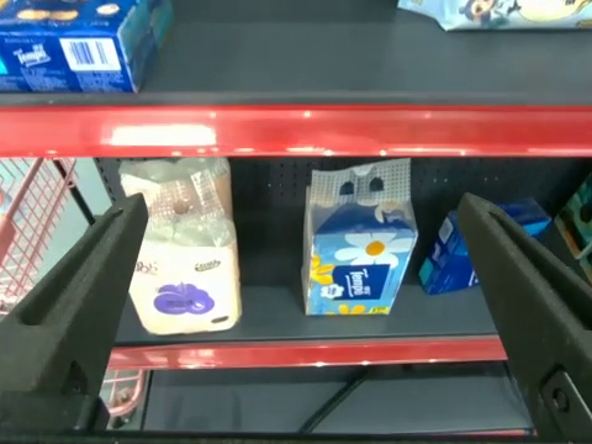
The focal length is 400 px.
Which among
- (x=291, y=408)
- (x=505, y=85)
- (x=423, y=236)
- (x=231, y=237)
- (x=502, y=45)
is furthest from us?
(x=291, y=408)

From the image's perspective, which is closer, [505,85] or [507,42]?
[505,85]

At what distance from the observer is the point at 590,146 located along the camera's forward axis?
1.116ft

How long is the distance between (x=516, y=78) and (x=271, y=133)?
210mm

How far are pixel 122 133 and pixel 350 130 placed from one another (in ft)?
0.591

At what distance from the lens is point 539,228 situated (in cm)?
62.4

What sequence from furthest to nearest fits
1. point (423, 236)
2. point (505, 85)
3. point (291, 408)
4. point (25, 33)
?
point (291, 408) > point (423, 236) > point (505, 85) > point (25, 33)

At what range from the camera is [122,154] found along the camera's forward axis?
0.322 metres

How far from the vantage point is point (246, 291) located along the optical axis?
0.682m

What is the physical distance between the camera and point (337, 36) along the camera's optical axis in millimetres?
398

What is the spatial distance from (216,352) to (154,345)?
9.6 cm

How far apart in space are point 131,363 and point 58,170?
335 mm

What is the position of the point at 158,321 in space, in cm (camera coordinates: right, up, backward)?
(-20.6, -14.9, -59.8)

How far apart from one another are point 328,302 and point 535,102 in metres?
0.390

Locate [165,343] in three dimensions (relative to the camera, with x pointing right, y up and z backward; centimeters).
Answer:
(-20.1, -18.8, -61.7)

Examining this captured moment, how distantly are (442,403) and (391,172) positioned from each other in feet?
2.225

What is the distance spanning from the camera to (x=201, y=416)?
0.921 meters

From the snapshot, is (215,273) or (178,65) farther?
(215,273)

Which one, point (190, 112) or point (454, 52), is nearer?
point (190, 112)

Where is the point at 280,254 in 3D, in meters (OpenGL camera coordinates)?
(-0.029, -0.059, -0.734)

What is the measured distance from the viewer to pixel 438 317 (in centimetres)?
66.7

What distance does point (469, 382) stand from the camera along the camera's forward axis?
3.251 ft

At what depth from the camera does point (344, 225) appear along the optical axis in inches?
20.56
